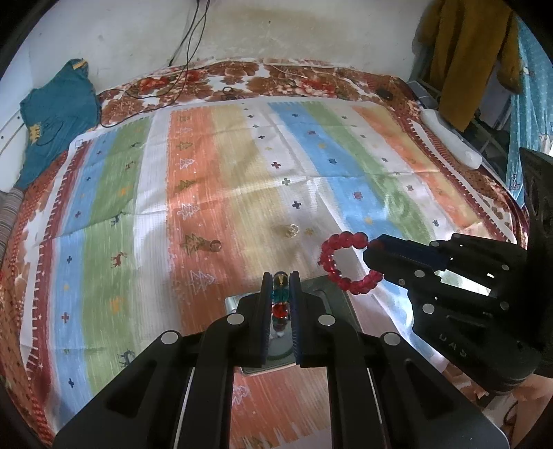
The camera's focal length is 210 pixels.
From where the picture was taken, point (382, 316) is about 0.27 m away.
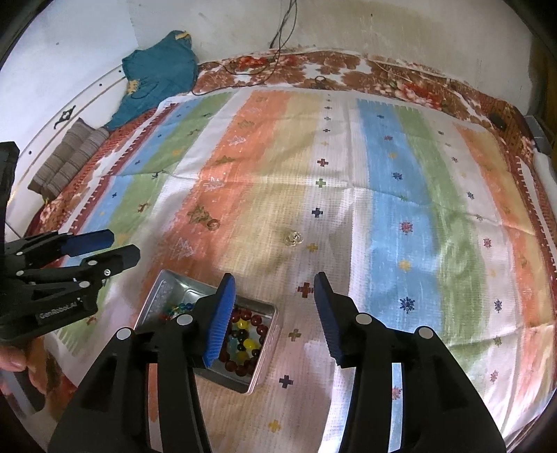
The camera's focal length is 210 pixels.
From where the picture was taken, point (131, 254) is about 0.13 m away.
